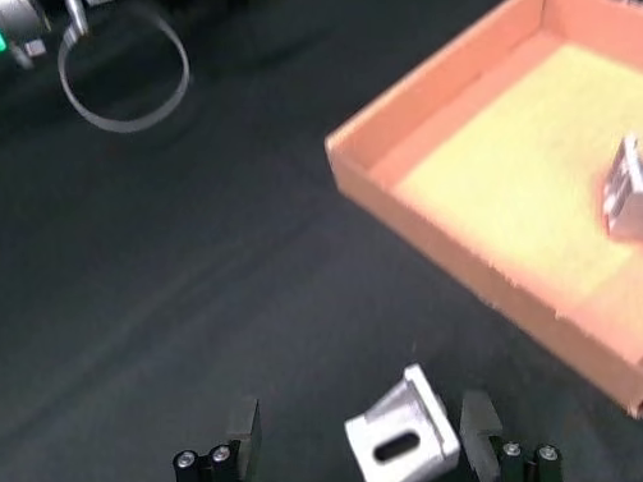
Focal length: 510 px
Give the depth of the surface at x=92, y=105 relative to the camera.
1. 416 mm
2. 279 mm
1.
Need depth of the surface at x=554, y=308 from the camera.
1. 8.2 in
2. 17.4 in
1.
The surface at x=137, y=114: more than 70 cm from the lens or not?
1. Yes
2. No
2.
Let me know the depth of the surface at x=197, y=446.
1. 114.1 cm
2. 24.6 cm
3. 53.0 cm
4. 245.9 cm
2.
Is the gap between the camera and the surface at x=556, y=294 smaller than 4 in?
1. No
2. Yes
1.
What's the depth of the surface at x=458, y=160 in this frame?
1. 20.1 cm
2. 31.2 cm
2.
